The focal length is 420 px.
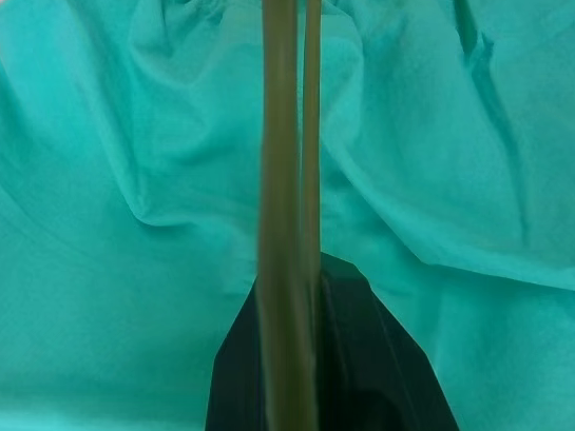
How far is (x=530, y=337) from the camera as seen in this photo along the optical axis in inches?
4.77

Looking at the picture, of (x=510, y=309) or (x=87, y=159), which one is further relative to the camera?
(x=87, y=159)

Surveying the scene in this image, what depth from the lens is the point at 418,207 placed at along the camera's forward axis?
13.4 cm

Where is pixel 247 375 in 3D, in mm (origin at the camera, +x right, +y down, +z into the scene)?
(-6, 25, 63)

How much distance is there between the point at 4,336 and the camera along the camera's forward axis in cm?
13.8

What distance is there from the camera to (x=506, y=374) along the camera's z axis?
11.8cm

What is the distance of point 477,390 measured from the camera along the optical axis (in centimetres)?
12.0

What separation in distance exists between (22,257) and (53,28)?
0.093 meters

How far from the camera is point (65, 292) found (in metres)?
0.149

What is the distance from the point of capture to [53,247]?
0.157m

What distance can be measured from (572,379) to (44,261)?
0.177 m

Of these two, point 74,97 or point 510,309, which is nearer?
point 510,309

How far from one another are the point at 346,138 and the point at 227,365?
0.099 m

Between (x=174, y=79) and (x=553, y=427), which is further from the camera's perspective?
(x=174, y=79)

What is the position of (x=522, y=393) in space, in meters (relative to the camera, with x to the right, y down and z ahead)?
(0.065, 0.049, 0.115)

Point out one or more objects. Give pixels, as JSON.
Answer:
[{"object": "wire", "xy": [280, 188]}]

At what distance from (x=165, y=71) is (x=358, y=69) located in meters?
0.076

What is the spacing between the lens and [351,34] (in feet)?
0.515
